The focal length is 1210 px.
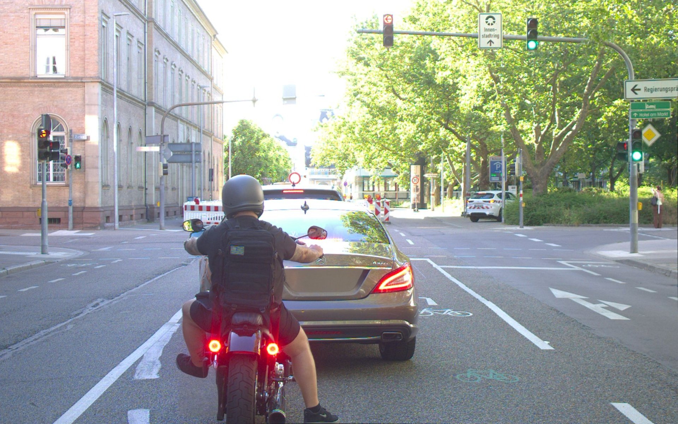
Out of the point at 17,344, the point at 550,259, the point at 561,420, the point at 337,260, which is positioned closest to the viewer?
the point at 561,420

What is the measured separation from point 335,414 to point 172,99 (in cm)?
5693

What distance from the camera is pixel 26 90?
159 ft

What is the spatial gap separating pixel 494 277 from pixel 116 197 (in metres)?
30.4

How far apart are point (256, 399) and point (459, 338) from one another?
242 inches

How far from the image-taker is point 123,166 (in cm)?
5153

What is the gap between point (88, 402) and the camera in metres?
8.77

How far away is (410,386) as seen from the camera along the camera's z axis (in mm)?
9500

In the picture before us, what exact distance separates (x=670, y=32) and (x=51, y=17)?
25219 millimetres

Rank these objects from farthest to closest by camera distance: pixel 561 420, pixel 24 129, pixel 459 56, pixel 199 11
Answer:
pixel 199 11 > pixel 459 56 > pixel 24 129 > pixel 561 420

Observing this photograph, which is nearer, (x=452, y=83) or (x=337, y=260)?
(x=337, y=260)

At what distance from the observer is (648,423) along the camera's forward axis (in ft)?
26.7

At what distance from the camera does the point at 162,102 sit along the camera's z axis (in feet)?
199

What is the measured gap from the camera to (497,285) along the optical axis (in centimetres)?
1993

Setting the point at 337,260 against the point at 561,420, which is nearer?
the point at 561,420

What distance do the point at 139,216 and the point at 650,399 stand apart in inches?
1867

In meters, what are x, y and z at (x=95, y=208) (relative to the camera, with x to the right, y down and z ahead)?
(-9.60, 0.02, 48.24)

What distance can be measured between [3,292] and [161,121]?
4227 cm

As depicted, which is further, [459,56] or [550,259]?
[459,56]

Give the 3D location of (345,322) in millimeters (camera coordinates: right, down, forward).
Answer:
(73, 905, 9594)

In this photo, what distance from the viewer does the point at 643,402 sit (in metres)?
8.86

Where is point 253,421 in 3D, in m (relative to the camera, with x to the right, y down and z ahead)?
(-0.48, 1.21, 6.90)

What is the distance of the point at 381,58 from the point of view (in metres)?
74.0
